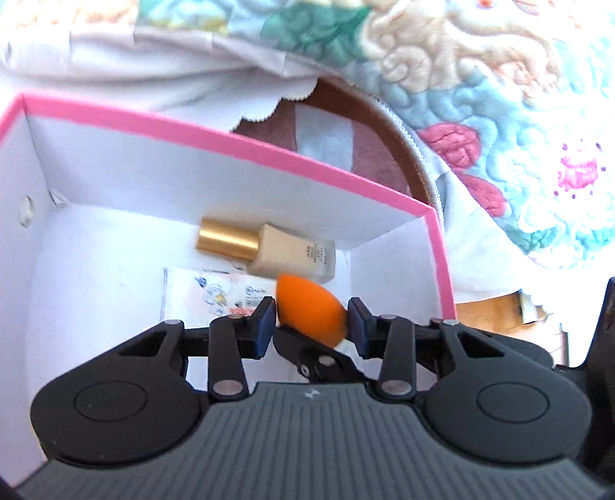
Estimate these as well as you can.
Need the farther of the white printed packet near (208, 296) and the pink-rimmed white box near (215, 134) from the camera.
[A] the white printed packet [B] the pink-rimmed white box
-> A
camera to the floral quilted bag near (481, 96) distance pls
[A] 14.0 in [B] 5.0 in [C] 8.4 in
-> B
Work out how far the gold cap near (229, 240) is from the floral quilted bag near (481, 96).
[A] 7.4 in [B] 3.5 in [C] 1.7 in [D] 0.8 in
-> A
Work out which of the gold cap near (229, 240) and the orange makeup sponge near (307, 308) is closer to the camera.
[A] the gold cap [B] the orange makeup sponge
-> B
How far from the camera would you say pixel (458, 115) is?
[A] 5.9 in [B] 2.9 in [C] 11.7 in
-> A
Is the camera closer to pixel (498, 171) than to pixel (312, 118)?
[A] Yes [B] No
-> A
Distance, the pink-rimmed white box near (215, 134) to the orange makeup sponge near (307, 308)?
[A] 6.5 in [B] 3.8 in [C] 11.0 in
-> B
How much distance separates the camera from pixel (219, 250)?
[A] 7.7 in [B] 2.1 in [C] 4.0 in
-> A
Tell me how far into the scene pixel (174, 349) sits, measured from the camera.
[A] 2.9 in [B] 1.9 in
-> A
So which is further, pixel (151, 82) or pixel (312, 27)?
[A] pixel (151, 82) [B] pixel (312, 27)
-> A
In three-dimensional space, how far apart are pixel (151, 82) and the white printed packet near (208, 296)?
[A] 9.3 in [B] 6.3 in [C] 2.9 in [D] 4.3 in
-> B
